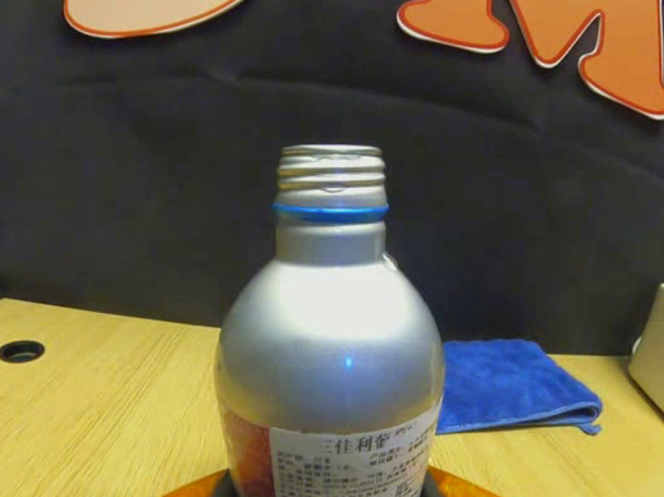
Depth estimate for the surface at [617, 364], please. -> 53.1 centimetres
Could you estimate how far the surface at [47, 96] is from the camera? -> 37.6 centimetres
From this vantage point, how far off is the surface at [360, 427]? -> 8.0 centimetres
